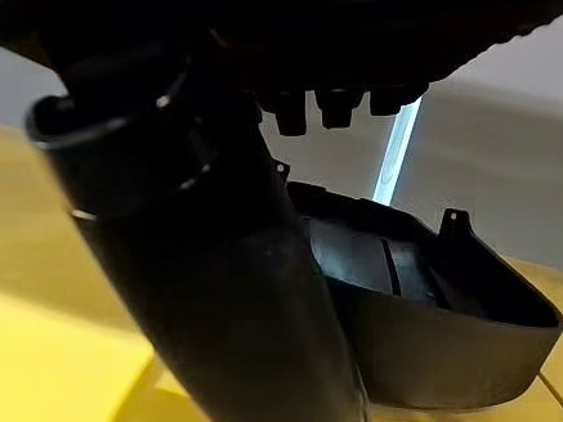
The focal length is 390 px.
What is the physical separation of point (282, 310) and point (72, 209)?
3.8 cm

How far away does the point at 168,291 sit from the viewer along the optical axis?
0.066 metres

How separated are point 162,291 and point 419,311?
0.081 m

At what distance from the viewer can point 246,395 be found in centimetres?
7.2

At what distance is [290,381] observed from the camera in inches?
2.89

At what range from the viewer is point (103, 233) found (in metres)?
0.062

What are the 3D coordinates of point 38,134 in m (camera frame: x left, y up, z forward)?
(0.035, 0.011, 0.059)

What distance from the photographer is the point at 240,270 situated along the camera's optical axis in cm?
6.6

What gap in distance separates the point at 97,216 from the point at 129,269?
0.033 feet

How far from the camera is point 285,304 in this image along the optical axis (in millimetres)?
70

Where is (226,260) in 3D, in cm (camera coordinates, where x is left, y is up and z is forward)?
(0.9, -0.8, 6.5)

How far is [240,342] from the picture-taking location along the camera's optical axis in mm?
69

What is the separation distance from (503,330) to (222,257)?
3.99 inches

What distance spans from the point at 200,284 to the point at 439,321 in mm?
82

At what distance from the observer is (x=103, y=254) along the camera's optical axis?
0.211ft

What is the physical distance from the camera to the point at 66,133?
5.6 centimetres

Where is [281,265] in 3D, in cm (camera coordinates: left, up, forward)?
(0.0, -1.0, 6.9)

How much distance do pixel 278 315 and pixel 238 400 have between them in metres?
0.019
